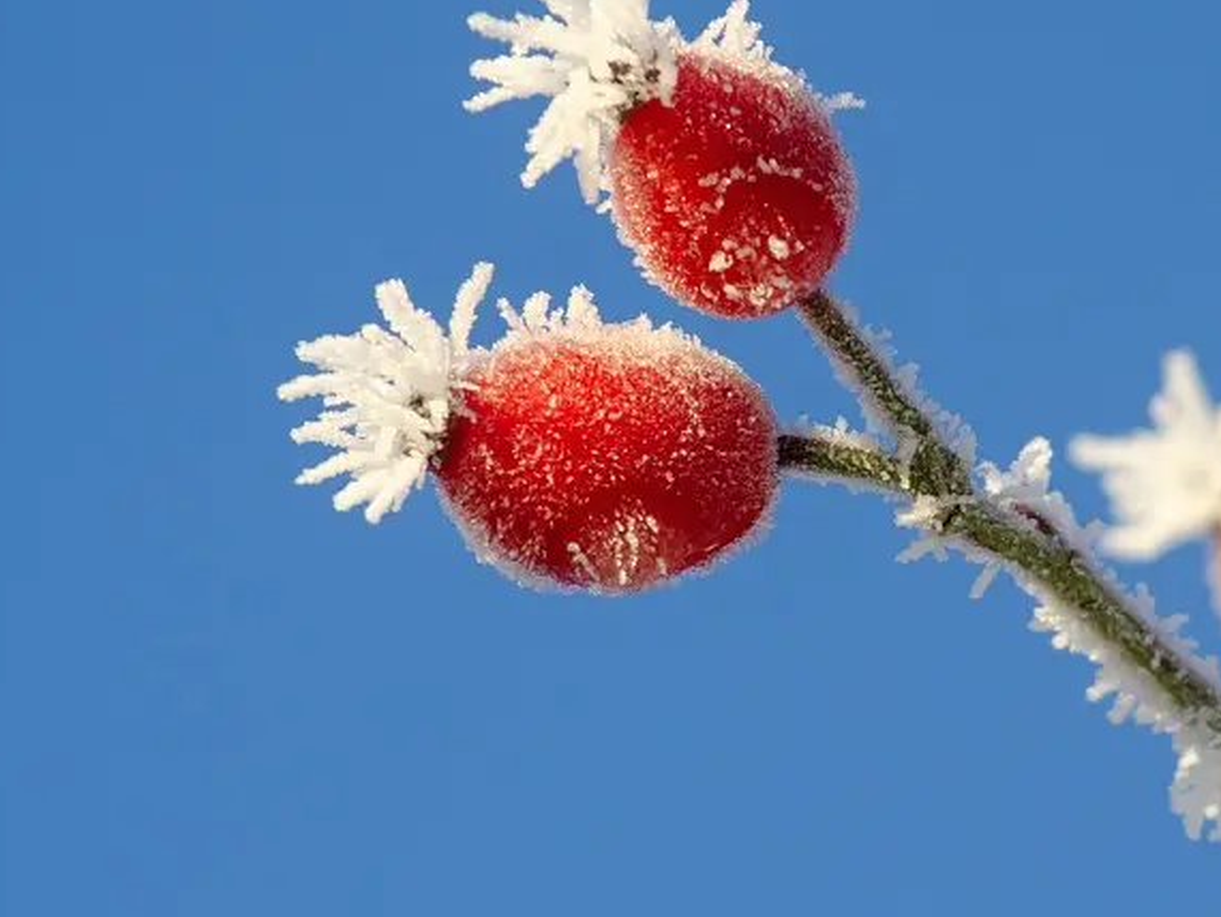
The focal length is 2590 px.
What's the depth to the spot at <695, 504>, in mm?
Depth: 120mm.
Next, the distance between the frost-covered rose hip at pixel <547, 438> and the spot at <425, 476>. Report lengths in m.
About 0.007m apart.
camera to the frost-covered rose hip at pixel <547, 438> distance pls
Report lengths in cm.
The frost-covered rose hip at pixel <547, 438> sits about 12.0cm away.
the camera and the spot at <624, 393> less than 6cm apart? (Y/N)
N
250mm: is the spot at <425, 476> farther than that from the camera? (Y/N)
N
